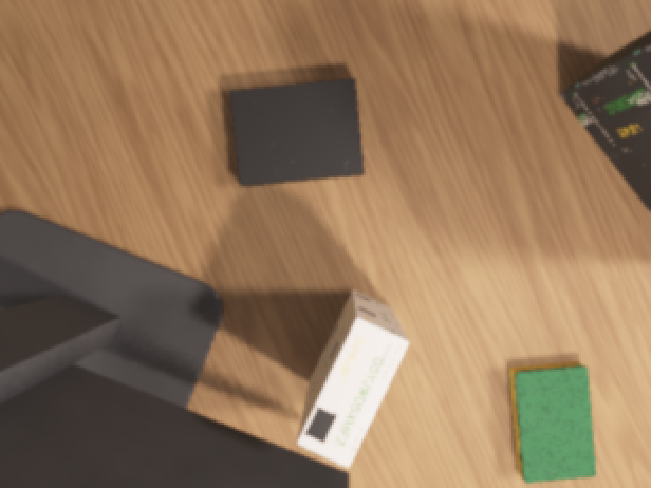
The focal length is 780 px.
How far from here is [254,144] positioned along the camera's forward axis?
2.195 ft

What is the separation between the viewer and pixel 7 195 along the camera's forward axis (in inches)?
27.58

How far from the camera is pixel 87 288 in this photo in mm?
692

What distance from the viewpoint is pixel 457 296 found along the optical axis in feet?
2.280

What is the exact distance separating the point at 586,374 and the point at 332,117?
12.25 inches

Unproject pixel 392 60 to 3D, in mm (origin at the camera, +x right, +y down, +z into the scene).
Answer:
(59, -162, 689)

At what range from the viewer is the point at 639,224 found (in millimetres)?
689

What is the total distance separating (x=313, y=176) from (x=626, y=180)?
0.903 ft

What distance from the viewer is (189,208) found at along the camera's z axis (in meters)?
0.697

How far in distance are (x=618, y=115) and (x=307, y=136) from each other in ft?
0.822

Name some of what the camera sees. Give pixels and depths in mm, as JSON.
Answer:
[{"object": "sponge", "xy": [552, 421], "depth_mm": 671}, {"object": "monitor", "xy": [22, 465], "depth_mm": 407}]

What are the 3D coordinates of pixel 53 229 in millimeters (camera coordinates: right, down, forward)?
(-237, -13, 691)

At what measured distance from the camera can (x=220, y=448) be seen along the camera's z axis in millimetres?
543

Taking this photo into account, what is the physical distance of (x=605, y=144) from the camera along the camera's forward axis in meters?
0.668
